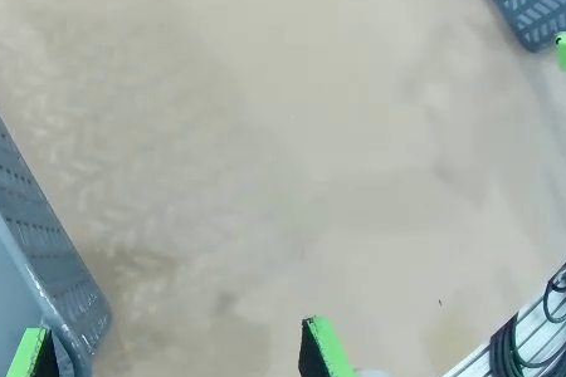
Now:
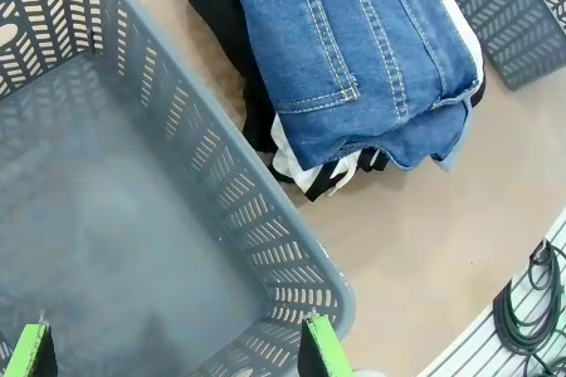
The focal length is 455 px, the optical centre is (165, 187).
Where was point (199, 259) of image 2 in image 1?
[12, 262]
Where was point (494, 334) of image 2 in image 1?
[488, 376]
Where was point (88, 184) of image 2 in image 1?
out of view
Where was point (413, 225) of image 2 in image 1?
[345, 239]
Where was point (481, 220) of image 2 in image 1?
[464, 238]
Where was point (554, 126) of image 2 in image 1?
out of view
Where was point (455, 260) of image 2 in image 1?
[413, 296]
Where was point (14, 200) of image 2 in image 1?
out of view
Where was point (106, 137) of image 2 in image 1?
out of view
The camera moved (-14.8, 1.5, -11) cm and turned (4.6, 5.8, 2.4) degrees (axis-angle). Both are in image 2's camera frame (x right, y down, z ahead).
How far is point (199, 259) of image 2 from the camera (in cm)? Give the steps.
Same point in image 1: (12, 262)
Lens distortion: too large to triangulate
Estimated depth ≈ 36.8 cm
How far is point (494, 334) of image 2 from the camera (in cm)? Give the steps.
Same point in image 1: (488, 376)
Lens distortion: too large to triangulate
Estimated depth ≈ 51.7 cm
